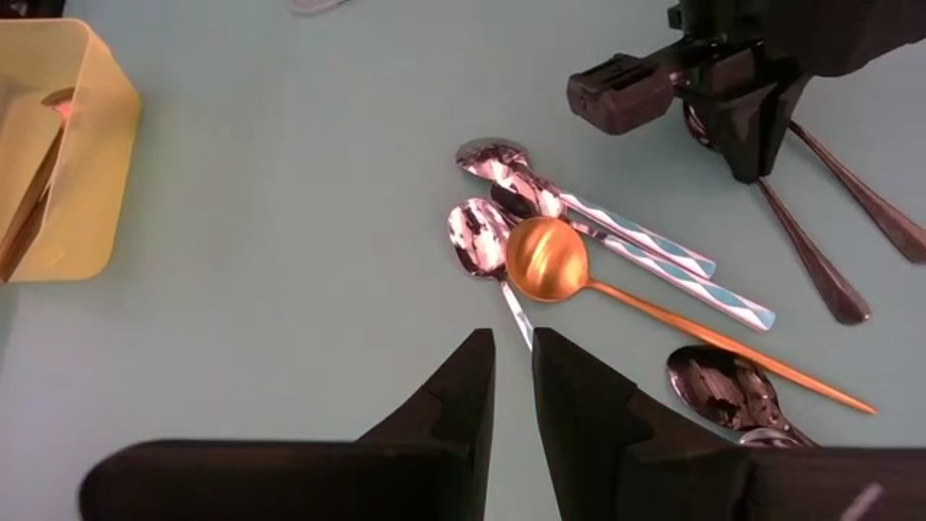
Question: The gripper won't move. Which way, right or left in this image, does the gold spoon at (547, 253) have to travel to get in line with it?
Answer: Left.

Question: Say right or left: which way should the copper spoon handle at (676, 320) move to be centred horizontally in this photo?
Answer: Left.

